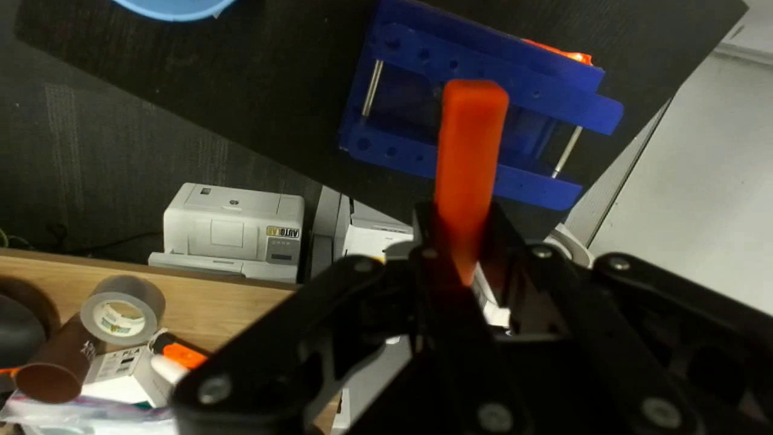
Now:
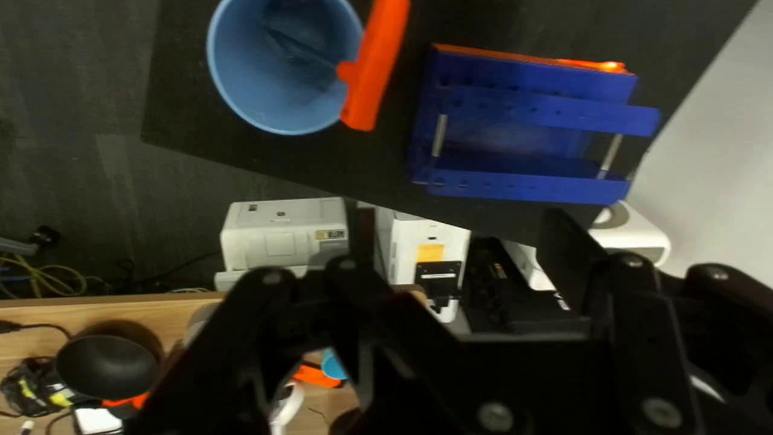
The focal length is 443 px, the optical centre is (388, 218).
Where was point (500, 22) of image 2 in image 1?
out of view
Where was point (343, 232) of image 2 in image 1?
[296, 232]
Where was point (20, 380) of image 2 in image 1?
out of view
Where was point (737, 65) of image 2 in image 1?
[712, 122]
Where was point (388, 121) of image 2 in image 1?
[319, 69]
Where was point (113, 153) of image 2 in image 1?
[62, 107]
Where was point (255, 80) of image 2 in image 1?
out of view
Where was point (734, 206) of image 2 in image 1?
[692, 263]
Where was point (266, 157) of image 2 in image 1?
[169, 86]
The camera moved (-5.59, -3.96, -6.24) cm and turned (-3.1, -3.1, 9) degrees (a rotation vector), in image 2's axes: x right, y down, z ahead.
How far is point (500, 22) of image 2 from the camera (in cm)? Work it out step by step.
In image 1: out of view, so can't triangulate
Depth by eye ≈ 38.7 cm
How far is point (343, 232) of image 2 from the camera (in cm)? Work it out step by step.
In image 1: (296, 232)
Lens distortion: small
Corrected for the turn = (296, 232) rotated by (3.1, 3.1, -9) degrees = (322, 220)
Shift in x = 322 − 343 = -21 px
Pixels from centre = 322 − 388 = -66 px
Depth = (focal length × move right − pixels from centre × move ahead) ÷ shift = (443 × (-5.59) − (-66) × (-6.24)) ÷ (-21) = (-2476.37 − 411.84) ÷ (-21) = -2888.21 ÷ (-21) = 137.5 cm
